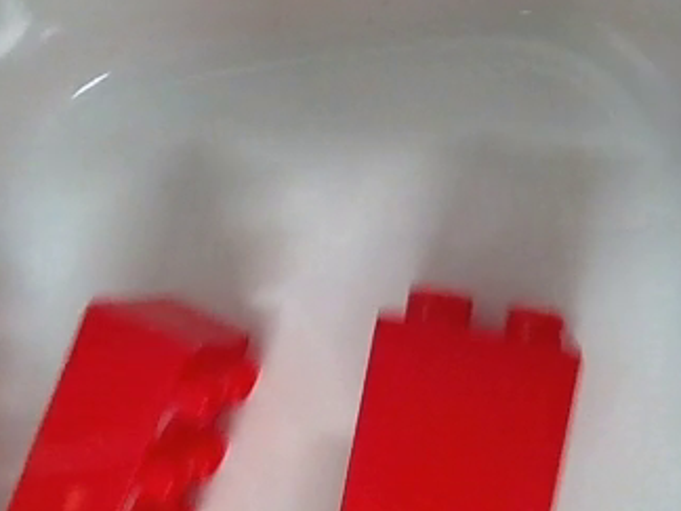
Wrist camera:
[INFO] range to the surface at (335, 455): 15.8 cm.
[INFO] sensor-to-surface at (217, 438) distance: 15.7 cm.
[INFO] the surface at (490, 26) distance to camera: 14.7 cm.
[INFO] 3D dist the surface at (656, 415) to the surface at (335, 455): 6.0 cm.
